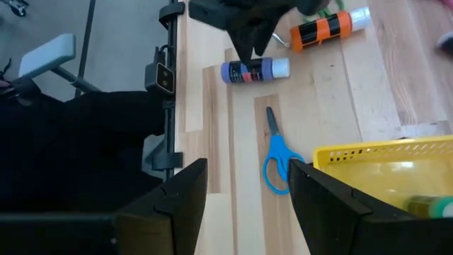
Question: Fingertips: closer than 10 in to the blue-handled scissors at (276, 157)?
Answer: Yep.

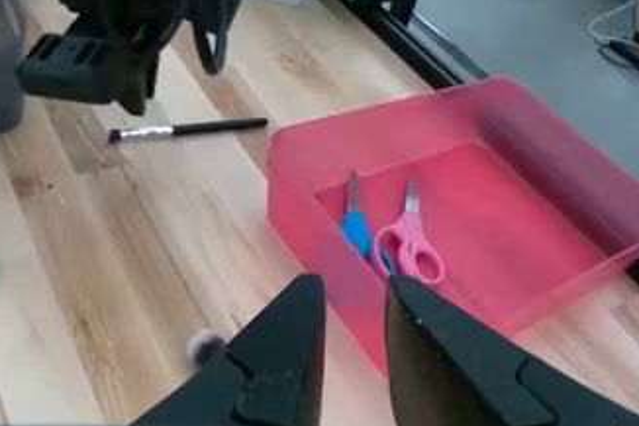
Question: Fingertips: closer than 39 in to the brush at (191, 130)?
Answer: Yep.

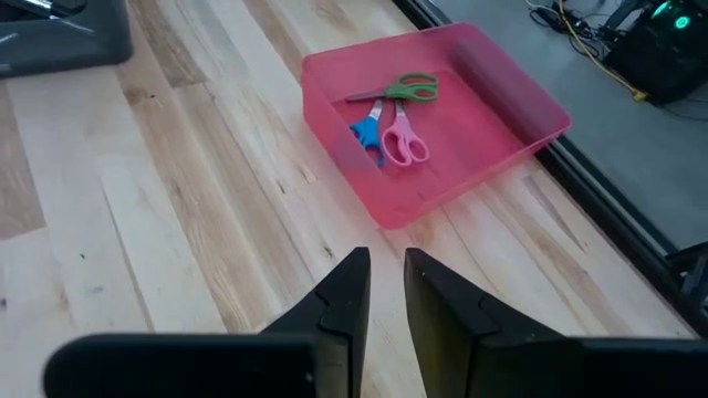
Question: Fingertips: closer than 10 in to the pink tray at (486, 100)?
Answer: Nope.

